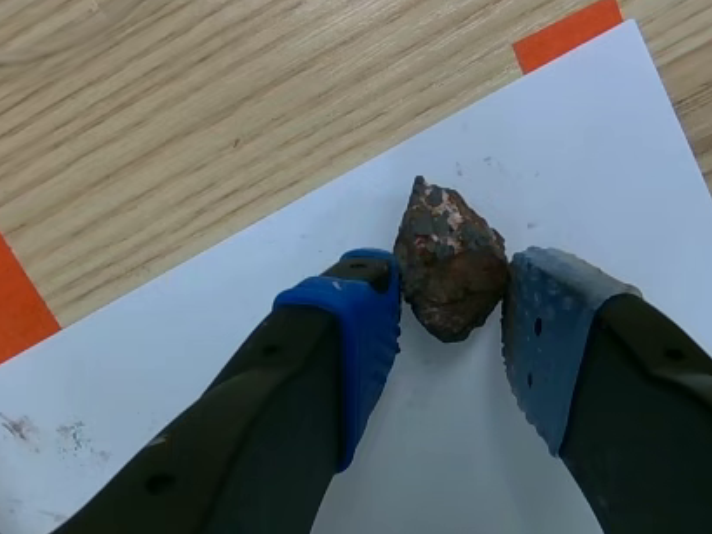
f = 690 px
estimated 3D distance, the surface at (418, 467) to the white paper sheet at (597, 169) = 65 mm
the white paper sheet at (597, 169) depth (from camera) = 120 mm
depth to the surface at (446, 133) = 120 mm
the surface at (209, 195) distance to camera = 124 mm
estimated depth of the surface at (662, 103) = 118 mm
